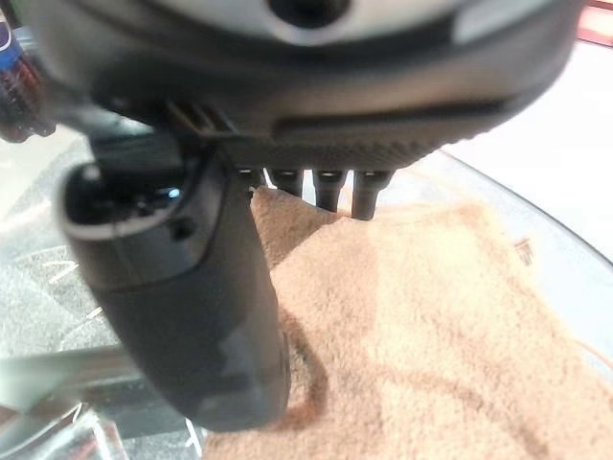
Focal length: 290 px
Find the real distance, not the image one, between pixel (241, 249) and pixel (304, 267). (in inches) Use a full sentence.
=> In the real scene, pixel (241, 249) and pixel (304, 267) are separated by 2.6 in, point to point.
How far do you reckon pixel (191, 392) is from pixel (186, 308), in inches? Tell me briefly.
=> Straight-line distance, pixel (191, 392) to pixel (186, 308): 1.1 in.
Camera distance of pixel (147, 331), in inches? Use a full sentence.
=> Measured from the camera, pixel (147, 331) is 2.5 in away.
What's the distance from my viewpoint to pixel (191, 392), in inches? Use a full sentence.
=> Measured from the camera, pixel (191, 392) is 2.9 in away.
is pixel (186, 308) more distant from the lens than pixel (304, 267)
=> No
